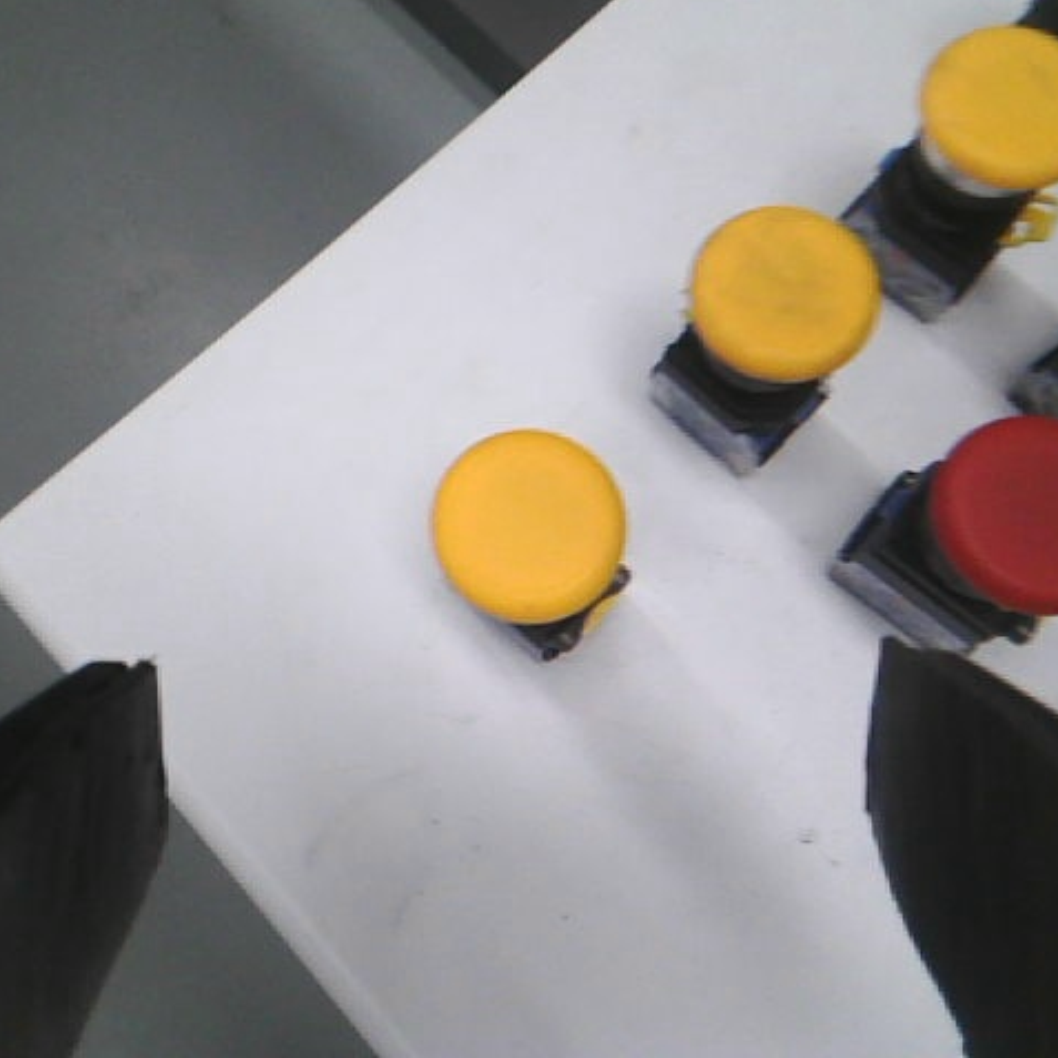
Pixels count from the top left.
is the large yellow button located at (x=786, y=298) over 3.5in wide No
